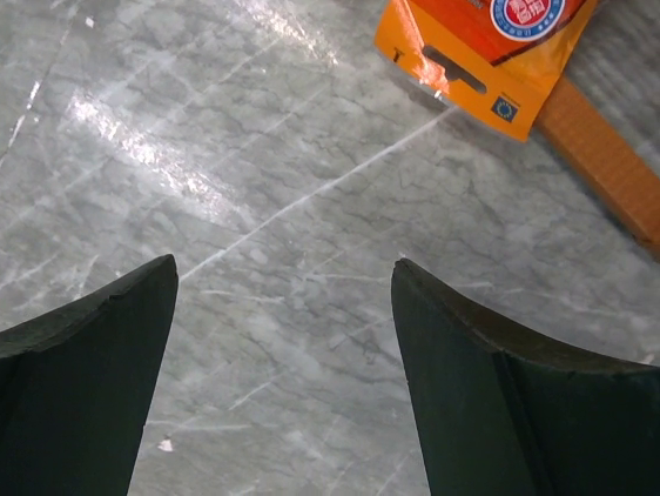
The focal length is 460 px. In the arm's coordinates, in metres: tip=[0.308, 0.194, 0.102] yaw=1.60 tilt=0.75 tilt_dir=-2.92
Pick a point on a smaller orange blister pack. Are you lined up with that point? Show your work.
Smaller orange blister pack: pixel (484, 20)
Going straight down, the gripper lands at: (318, 222)
Offset right in the image ≈ 0.069 m
Offset up in the image ≈ 0.086 m
Image right, in the arm's axes = (cos(yaw), sin(yaw)) = (cos(1.60), sin(1.60)) = (-0.029, 1.000)
Image up, in the arm's axes = (-sin(yaw), cos(yaw)) = (-1.000, -0.029)
Move = offset right × image right + offset up × image up = 0.069 × (-0.029, 1.000) + 0.086 × (-1.000, -0.029) = (-0.088, 0.067) m
New position = tip + move = (0.308, 0.194) + (-0.088, 0.067) = (0.220, 0.261) m
Distance to move = √((-0.088)² + 0.067²) = 0.111 m
Lined up (within 0.02 m)? 0.111 ≥ 0.02, so no
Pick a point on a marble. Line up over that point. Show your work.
Marble: pixel (132, 96)
Going straight down, the gripper lands at: (318, 222)
Offset right in the image ≈ -0.099 m
Offset up in the image ≈ 0.065 m
Image right, in the arm's axes = (cos(yaw), sin(yaw)) = (cos(1.60), sin(1.60)) = (-0.029, 1.000)
Image up, in the arm's axes = (-sin(yaw), cos(yaw)) = (-1.000, -0.029)
Move = offset right × image right + offset up × image up = -0.099 × (-0.029, 1.000) + 0.065 × (-1.000, -0.029) = (-0.062, -0.101) m
New position = tip + move = (0.308, 0.194) + (-0.062, -0.101) = (0.246, 0.093) m
Distance to move = √((-0.062)² + (-0.101)²) = 0.119 m
Lined up before moving (within 0.02 m)? 0.119 ≥ 0.02, so no
